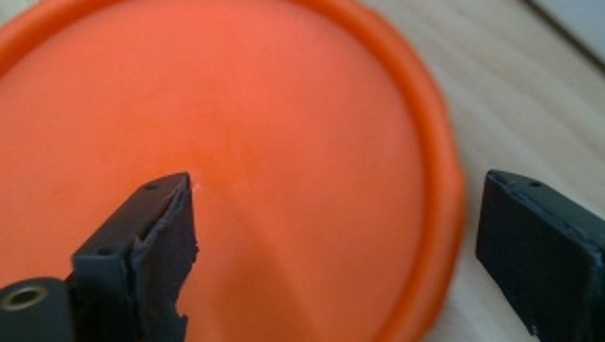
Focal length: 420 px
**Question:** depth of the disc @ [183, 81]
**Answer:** About 12.9 centimeters.

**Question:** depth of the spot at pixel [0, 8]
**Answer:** About 15.7 centimeters.

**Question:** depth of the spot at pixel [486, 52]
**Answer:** About 14.8 centimeters.

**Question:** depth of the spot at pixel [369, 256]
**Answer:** About 9.9 centimeters.

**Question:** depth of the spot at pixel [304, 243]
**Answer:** About 10.2 centimeters.

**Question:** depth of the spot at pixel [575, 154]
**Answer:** About 13.4 centimeters.

